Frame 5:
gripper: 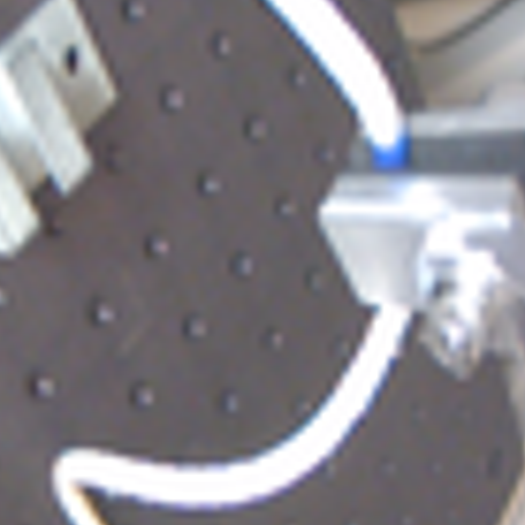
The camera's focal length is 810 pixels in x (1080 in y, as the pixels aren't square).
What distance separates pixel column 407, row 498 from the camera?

About 0.33 metres from the camera.

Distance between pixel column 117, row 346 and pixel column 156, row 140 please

I get 0.05 metres.

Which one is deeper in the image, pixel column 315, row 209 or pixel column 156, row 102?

It's pixel column 315, row 209.

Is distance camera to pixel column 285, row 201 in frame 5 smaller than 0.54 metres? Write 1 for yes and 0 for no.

1

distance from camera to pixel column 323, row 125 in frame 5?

0.29 metres, roughly.

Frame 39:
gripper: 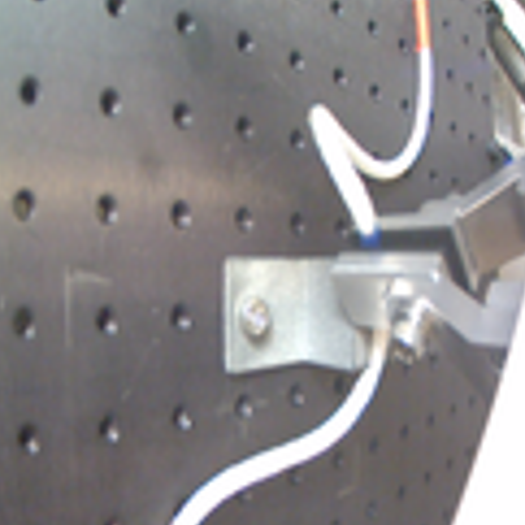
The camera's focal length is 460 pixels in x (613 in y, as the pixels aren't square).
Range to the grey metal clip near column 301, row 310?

0.17 metres.

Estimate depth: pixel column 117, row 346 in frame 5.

It's 0.24 metres away.

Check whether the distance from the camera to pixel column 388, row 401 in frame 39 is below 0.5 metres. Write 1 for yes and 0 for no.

1

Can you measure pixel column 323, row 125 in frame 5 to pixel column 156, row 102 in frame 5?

Approximately 0.07 metres.

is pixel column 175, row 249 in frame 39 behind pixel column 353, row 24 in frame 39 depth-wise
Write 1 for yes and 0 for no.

0

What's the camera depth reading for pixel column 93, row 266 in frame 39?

The depth is 0.13 metres.

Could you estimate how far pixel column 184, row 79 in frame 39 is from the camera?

I'd say 0.15 metres.

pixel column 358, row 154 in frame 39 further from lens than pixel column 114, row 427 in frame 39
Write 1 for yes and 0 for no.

1

